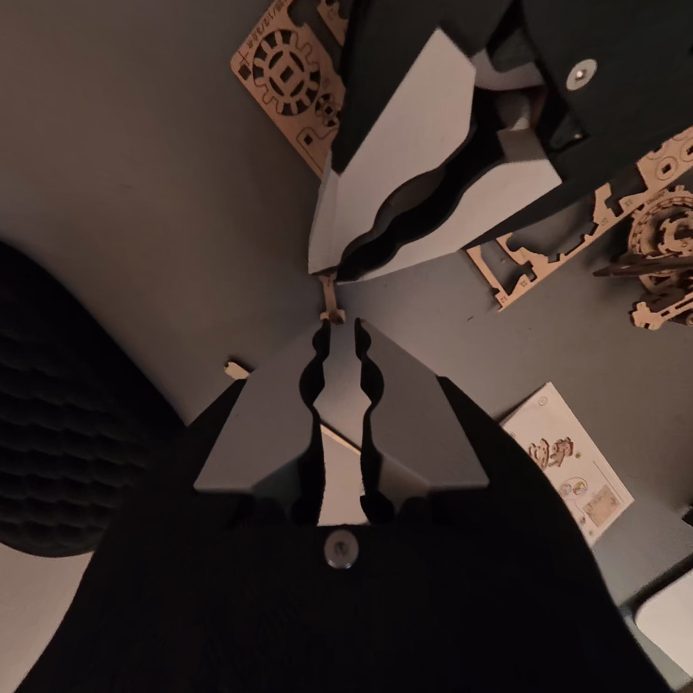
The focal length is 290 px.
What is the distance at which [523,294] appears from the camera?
0.171 meters

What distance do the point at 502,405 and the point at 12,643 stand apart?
1.295 ft

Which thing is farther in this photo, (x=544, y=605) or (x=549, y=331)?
(x=549, y=331)

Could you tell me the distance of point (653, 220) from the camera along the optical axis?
0.521ft

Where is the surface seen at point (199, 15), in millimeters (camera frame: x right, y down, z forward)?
(-64, -144, 127)

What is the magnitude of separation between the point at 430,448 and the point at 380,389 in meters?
0.026

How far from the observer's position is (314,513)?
20.6cm

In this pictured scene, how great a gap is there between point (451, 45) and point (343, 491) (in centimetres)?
22.2

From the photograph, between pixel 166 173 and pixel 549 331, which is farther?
pixel 549 331

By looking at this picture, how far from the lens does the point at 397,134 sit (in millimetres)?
81

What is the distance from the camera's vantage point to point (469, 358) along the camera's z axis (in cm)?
18.6

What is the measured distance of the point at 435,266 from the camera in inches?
6.60

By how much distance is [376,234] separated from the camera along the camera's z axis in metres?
0.159

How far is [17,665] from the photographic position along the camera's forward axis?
0.722 feet

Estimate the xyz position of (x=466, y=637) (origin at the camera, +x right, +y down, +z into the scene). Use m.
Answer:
(0.017, 0.041, 0.041)

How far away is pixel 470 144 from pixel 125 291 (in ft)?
0.574

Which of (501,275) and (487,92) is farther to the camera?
(501,275)

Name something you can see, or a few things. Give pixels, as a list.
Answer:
- partly built assembly (660, 255)
